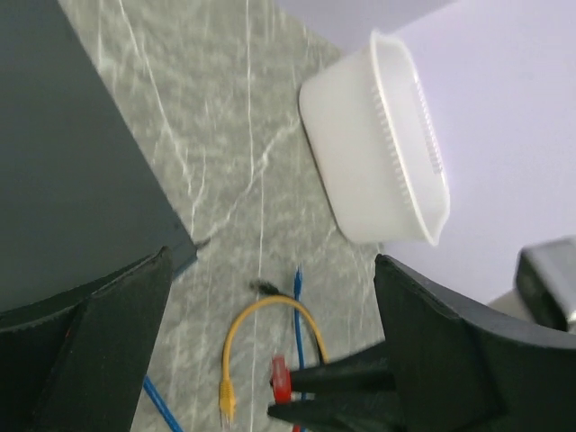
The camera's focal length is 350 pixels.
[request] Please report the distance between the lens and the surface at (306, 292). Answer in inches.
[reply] Roughly 19.5 in.
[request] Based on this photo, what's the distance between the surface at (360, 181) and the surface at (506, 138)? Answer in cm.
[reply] Roughly 34.0 cm.
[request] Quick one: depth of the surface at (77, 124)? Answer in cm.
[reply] Roughly 23.6 cm.
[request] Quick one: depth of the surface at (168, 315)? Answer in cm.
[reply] Roughly 31.4 cm.
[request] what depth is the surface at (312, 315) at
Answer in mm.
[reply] Roughly 498 mm.
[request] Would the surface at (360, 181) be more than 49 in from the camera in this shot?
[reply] No.
